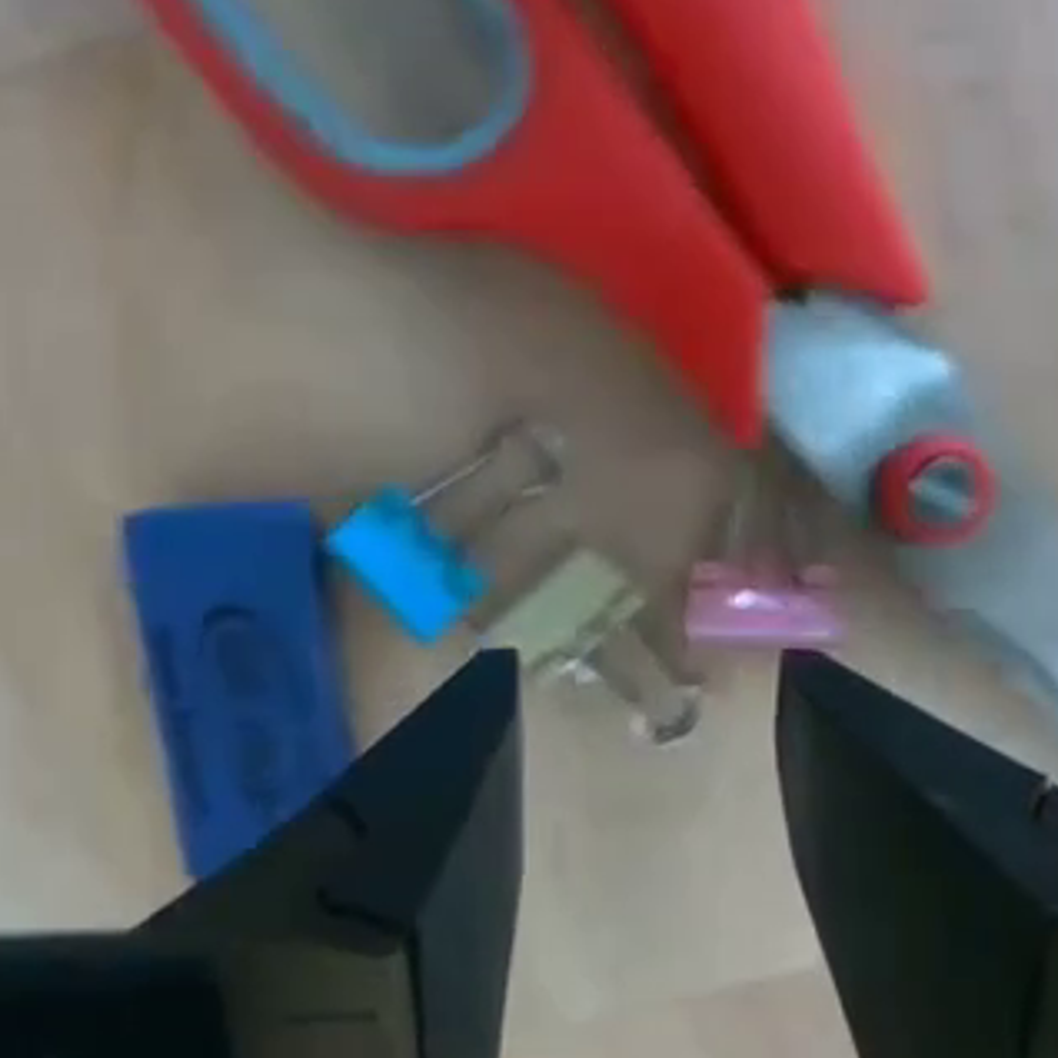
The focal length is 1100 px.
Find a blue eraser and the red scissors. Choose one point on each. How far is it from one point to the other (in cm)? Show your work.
Blue eraser: pixel (224, 560), depth ≈ 11.1 cm
Red scissors: pixel (756, 271), depth ≈ 10.0 cm
Difference in the image plane ≈ 5.9 cm
Depth difference = 11.1 - 10.0 = 1.1 cm
Total distance = √(difference in the image plane² + depth difference²) = √(5.9² + 1.1²) = 6.0 cm
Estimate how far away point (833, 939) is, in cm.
9.2
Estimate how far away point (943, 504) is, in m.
0.105
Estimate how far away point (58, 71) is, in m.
0.108
